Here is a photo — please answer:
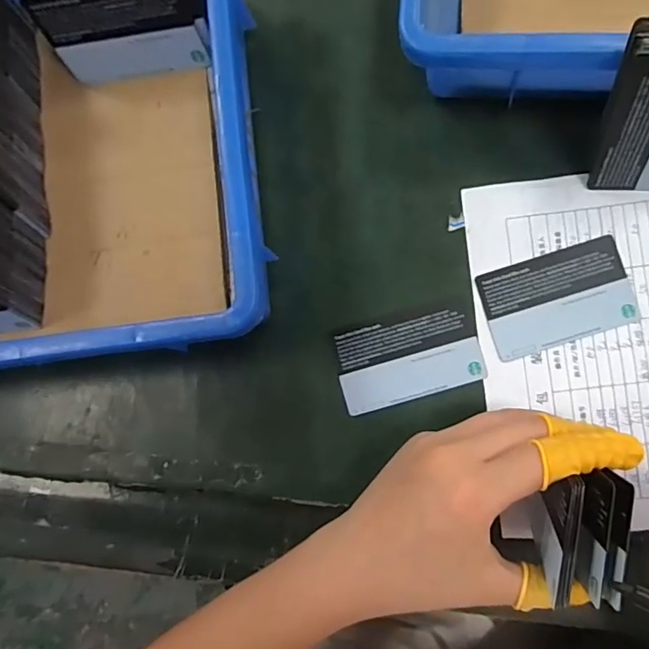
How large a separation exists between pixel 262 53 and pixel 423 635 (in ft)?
1.37

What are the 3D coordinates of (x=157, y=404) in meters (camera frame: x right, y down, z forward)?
(-0.097, 0.050, 0.329)

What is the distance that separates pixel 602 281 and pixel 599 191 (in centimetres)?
5.4

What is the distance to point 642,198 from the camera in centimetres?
28.1

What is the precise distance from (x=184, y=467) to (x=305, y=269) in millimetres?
138

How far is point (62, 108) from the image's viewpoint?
35.9cm

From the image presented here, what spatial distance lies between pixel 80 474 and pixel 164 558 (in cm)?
7.1

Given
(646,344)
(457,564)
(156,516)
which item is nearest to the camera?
(457,564)

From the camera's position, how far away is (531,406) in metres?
0.28

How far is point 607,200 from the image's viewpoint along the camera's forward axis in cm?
28.6

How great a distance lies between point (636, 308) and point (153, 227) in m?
0.29

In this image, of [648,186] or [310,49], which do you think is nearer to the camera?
[648,186]

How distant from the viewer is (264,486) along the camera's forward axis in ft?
1.00

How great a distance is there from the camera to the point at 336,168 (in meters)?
0.32

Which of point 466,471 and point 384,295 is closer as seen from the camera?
point 466,471

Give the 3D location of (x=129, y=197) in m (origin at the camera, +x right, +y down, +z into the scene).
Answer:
(-0.111, -0.073, 0.333)

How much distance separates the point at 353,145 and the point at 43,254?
197 mm

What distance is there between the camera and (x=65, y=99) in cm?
36.0

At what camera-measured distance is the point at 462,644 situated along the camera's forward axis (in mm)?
361

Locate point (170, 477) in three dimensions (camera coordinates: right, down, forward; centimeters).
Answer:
(-8.8, 9.3, 31.9)

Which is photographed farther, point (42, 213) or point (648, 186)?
point (42, 213)

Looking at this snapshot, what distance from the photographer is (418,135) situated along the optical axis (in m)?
0.32

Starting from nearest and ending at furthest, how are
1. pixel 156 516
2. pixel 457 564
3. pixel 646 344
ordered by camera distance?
pixel 457 564, pixel 646 344, pixel 156 516
